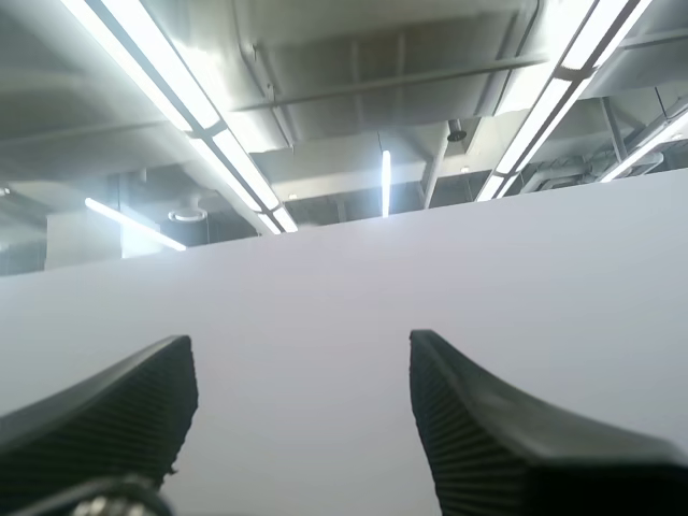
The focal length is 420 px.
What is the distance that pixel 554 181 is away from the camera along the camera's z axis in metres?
4.542

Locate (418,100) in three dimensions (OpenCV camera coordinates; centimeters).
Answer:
(38.3, -89.3, 238.3)

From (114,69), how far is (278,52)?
74.8 centimetres

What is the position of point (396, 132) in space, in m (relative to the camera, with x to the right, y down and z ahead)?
(0.325, -0.905, 3.049)

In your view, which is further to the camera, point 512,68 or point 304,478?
point 512,68

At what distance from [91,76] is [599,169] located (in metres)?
4.635

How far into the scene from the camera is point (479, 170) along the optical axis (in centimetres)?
376.1

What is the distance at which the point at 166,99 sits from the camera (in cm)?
183.1

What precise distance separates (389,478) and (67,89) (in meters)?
2.288

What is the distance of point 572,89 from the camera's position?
7.257ft

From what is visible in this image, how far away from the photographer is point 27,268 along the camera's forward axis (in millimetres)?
3714

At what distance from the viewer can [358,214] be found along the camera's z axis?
428.1 centimetres

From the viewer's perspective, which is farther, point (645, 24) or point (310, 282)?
point (645, 24)

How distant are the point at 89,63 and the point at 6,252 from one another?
2927mm

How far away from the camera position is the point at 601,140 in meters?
3.988

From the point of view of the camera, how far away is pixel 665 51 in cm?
227.1

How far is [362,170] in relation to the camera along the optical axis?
3.489 metres

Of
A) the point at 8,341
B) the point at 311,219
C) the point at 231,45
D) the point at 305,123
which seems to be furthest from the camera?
the point at 311,219

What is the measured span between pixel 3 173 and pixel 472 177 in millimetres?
3731

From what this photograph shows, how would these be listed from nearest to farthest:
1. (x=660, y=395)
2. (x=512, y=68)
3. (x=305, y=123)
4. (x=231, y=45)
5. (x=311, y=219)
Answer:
(x=660, y=395)
(x=231, y=45)
(x=512, y=68)
(x=305, y=123)
(x=311, y=219)

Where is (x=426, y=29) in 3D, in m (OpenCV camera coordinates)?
(0.340, -1.035, 1.889)
